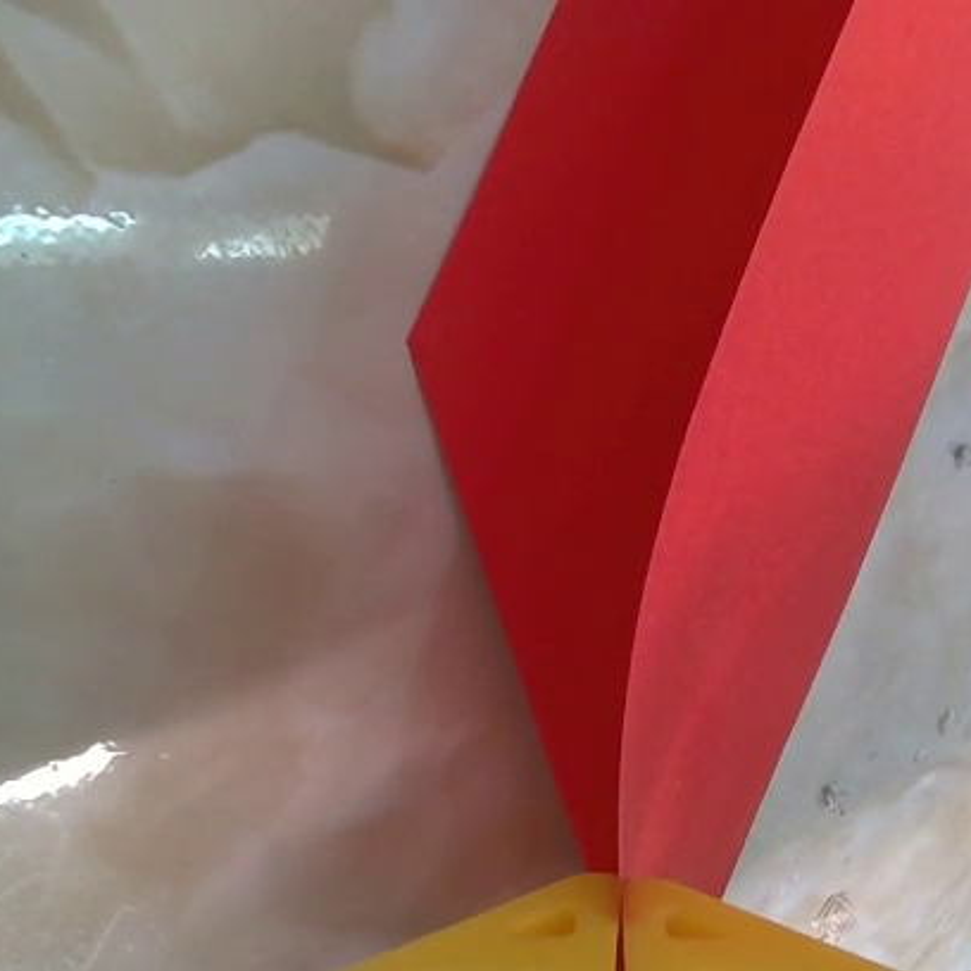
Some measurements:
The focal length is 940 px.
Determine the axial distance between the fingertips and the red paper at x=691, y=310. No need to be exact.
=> Around 4cm
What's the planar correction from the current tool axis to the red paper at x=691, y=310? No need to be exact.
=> 1cm to the right, then 5cm up
